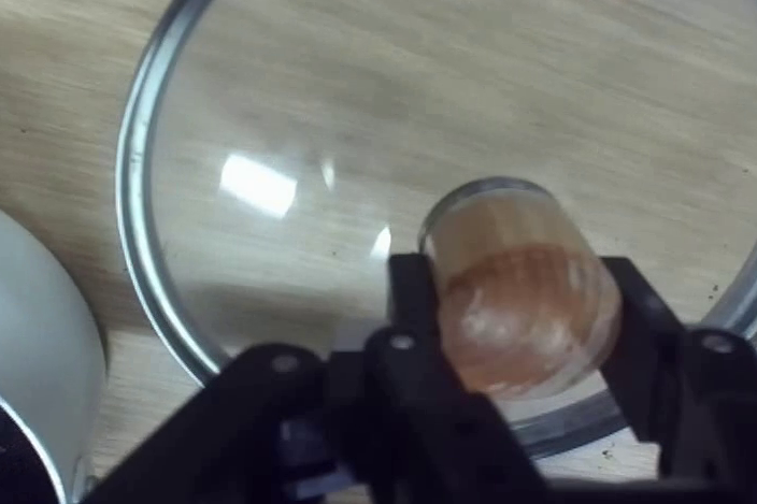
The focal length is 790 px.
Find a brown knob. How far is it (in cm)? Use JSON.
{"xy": [525, 282], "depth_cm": 14.8}
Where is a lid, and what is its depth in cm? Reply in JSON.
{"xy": [505, 2], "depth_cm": 25.9}
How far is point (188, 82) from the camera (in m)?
0.255
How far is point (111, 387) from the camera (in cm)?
30.3
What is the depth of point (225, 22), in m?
0.248
